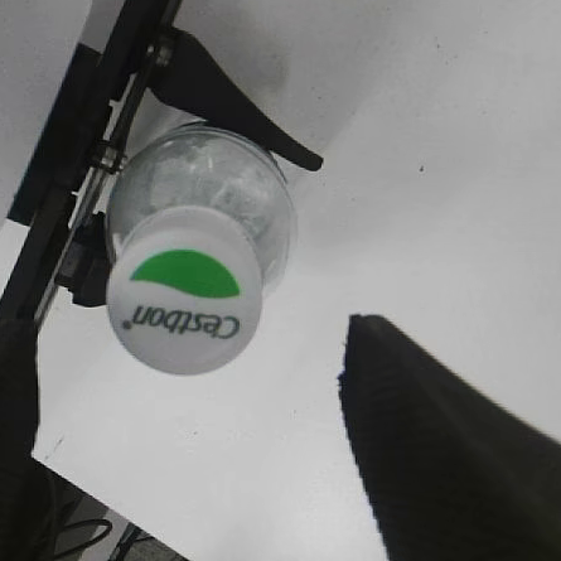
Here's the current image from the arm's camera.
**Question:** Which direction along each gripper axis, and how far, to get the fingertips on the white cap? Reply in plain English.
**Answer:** It's 0.1 cm left, 1.6 cm up and 0.4 cm forward.

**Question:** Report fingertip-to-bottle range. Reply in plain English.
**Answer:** Close to 3.0 cm.

